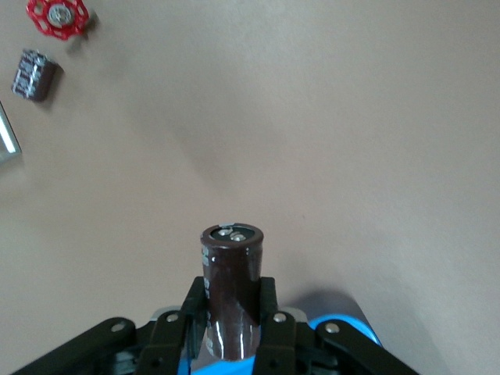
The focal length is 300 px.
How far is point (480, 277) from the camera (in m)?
0.28
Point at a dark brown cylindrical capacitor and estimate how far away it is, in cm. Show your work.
Position in the image: (231, 293)
Edges: (232, 224), (232, 360)
Apparent size = 360 - 224 = 136 px
True size ≈ 6.5 cm
Distance = focal length × true size / apparent size = 300 × 6.5 / 136 = 14.3 cm
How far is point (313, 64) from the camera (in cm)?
28.0
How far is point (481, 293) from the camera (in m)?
0.28
